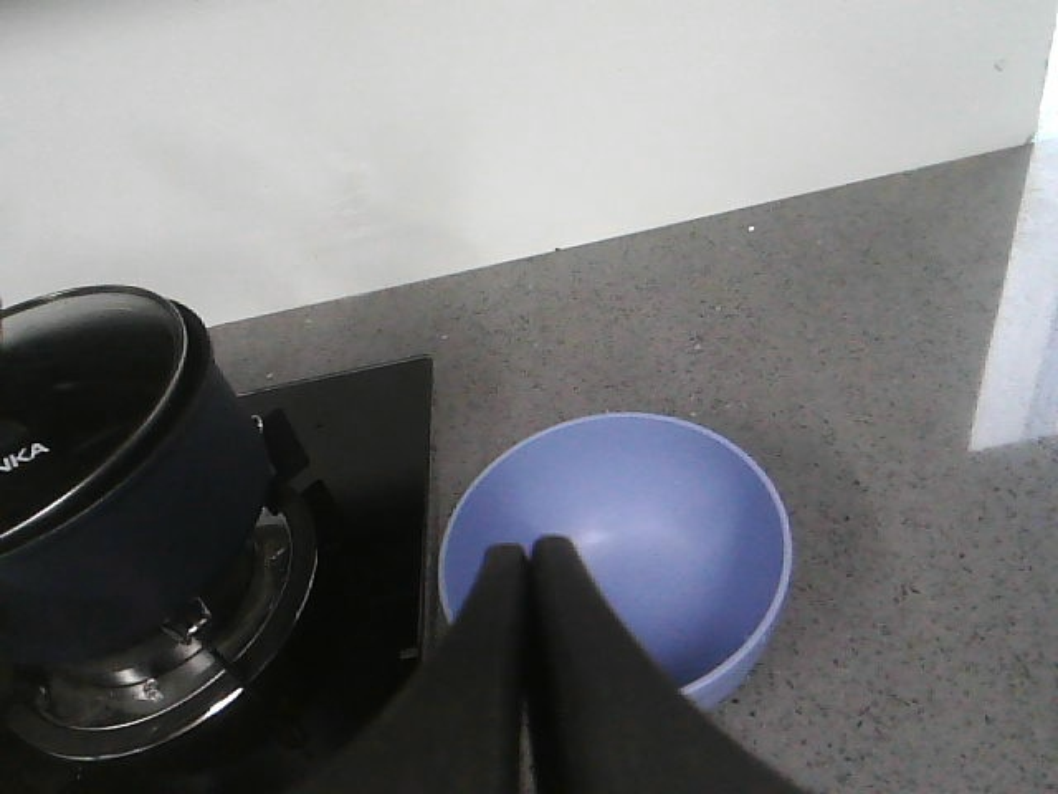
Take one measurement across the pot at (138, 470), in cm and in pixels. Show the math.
True span ≈ 17.0 cm
Edge pixels: (136, 288), (136, 640)
Span in pixels = 640 - 288 = 352 px
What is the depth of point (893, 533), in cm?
40.0
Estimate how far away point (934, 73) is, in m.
0.586
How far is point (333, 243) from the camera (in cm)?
62.5
